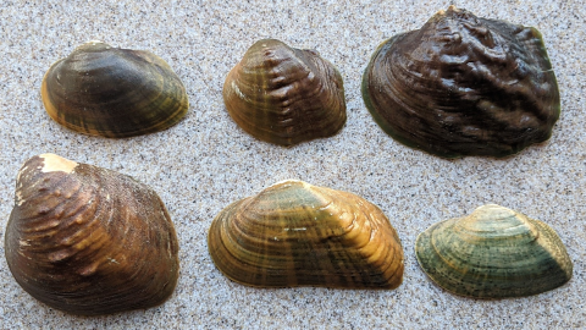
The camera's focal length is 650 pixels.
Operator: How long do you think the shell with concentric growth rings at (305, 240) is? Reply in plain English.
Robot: Measured along its longest side, the shell with concentric growth rings at (305, 240) is about 0.074m.
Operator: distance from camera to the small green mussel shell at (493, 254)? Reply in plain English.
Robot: The small green mussel shell at (493, 254) has a depth from the camera of 0.256m.
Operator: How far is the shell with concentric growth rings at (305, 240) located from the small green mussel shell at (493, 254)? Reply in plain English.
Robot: Between the shell with concentric growth rings at (305, 240) and the small green mussel shell at (493, 254), the distance is 0.075m.
